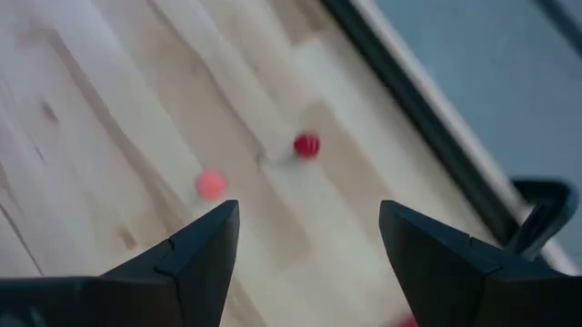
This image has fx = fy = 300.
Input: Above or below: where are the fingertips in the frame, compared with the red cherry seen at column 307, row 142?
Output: Below.
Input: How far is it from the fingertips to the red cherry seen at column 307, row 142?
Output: Approx. 16.2 centimetres.
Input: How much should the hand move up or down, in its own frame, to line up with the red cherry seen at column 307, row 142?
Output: 2.1 centimetres down.
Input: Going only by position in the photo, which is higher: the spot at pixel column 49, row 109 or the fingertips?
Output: The spot at pixel column 49, row 109.
